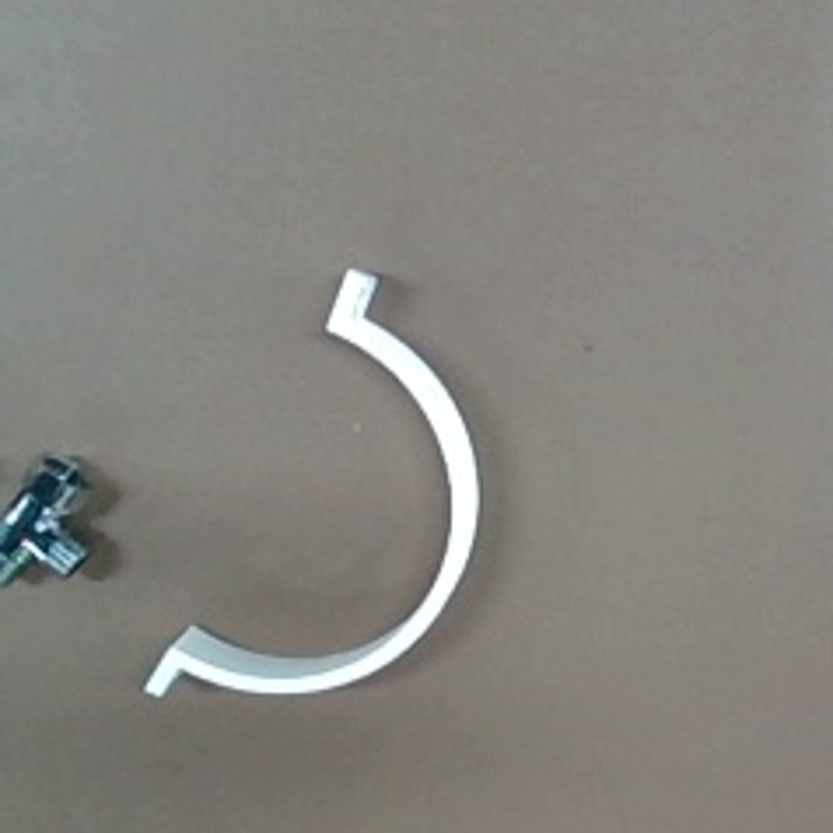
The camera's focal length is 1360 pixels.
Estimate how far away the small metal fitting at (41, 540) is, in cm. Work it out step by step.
Real span ~ 5.6 cm
Endpoints: (10, 584), (85, 478)
Span in the image = sqrt((85 - 10)**2 + (584 - 478)**2) = 130 px
Distance from the camera = focal length * real span / span in the image = 1360 * 5.6 / 130 = 58.6 cm
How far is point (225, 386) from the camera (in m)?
0.556
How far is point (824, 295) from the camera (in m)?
0.542
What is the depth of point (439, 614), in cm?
57.0
